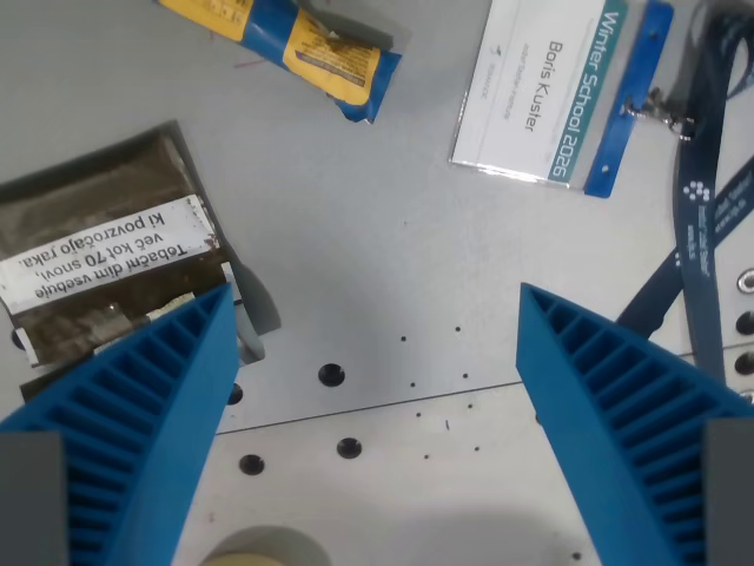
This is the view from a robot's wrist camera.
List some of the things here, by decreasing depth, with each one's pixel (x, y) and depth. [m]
brown tobacco pouch: [91, 245], 0.432 m
name badge with lanyard: [703, 215], 0.426 m
blue yellow snack wrapper: [356, 76], 0.370 m

